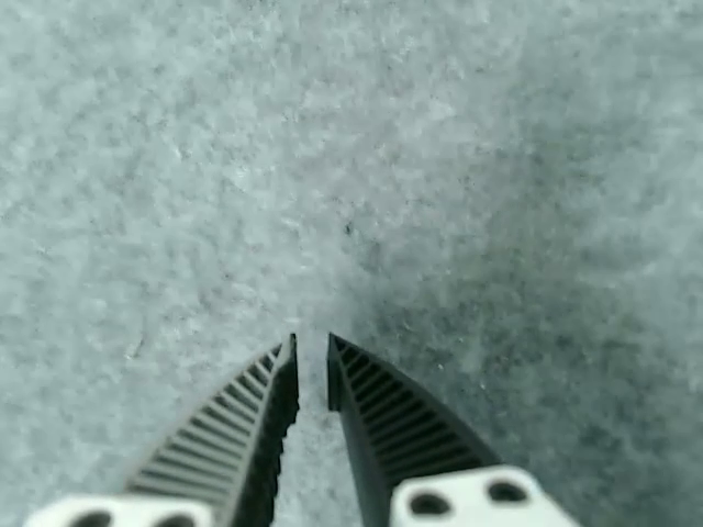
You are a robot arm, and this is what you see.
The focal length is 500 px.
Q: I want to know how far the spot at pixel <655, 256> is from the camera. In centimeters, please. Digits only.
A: 12.5
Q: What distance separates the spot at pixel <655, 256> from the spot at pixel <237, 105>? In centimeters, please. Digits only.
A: 12.3
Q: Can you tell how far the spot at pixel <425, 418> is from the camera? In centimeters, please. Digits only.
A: 9.0
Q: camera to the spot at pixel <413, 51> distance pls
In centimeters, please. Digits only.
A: 14.7
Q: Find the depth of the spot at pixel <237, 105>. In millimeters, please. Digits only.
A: 155
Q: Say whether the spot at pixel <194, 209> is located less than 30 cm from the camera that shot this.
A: Yes
